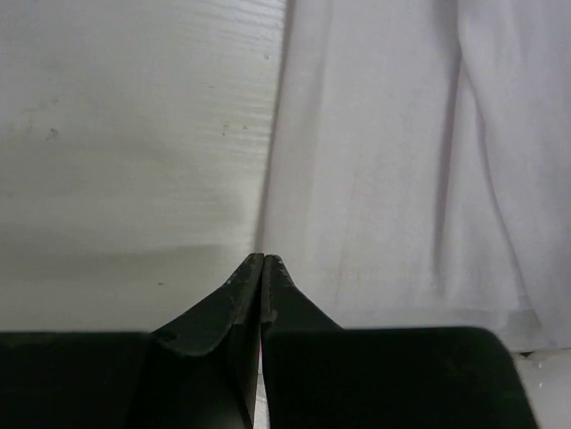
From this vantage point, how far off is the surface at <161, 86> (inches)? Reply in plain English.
Approximately 5.9in.

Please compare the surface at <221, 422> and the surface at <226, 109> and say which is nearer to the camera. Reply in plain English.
Going with the surface at <221, 422>.

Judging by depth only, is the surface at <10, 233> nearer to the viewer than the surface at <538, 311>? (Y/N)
Y

